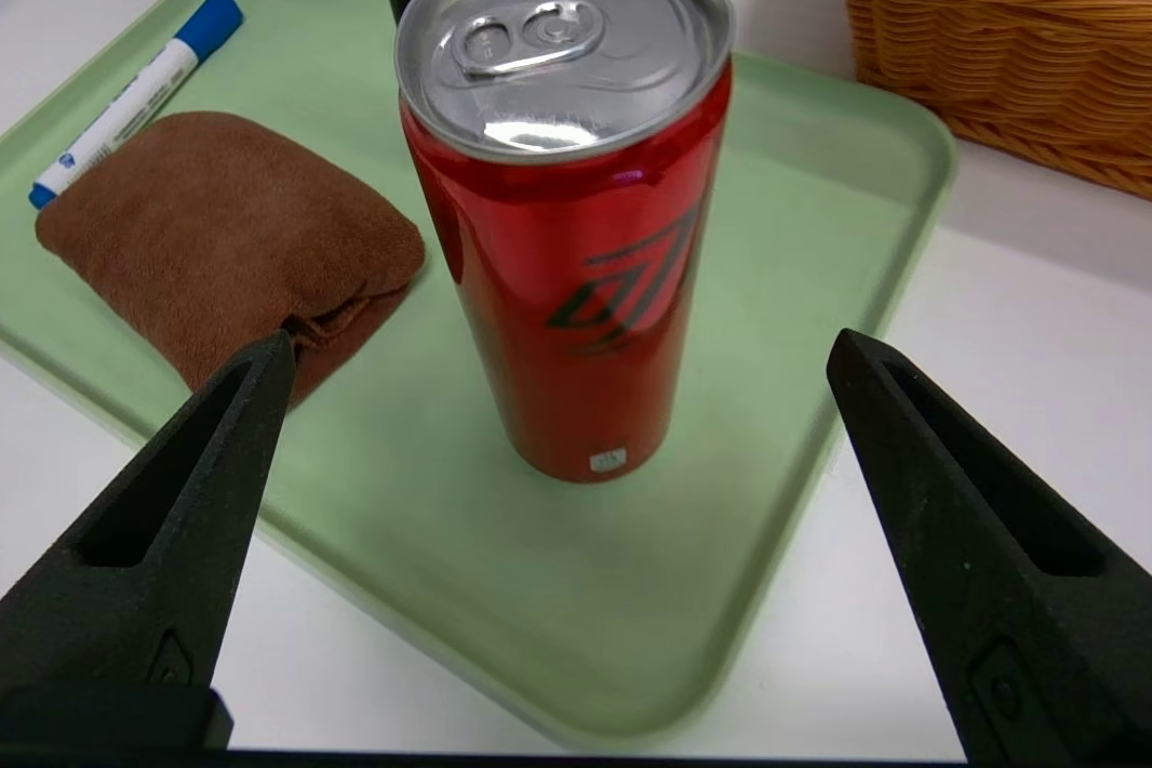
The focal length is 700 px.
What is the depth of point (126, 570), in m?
0.072
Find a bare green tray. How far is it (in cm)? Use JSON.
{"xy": [576, 591], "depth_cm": 21.6}
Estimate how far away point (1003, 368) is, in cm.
23.5
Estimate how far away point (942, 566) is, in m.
0.084
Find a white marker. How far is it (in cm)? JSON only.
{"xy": [101, 131], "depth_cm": 31.8}
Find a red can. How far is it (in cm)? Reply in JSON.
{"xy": [566, 84], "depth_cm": 10.7}
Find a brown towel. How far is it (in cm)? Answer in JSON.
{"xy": [230, 241], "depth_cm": 23.2}
